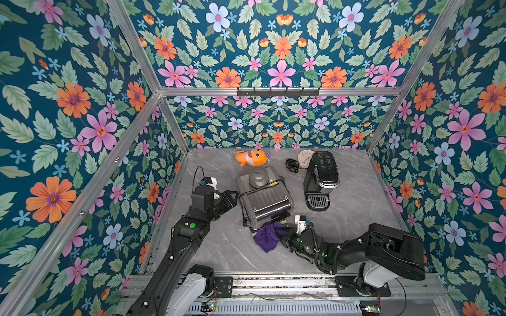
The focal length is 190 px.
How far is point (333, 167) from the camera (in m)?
0.832
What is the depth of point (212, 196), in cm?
59.1
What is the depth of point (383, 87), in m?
0.949
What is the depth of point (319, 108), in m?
1.051
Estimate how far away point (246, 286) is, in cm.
76.2
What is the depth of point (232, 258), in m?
0.828
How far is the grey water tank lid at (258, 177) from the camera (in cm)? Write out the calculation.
Real size: about 8.3 cm
Edge pixels: (258, 166), (258, 188)
Apparent size = 188 - 166 = 22 px
Depth = focal length * real size / apparent size = 190 * 8.3 / 22 = 71.7 cm
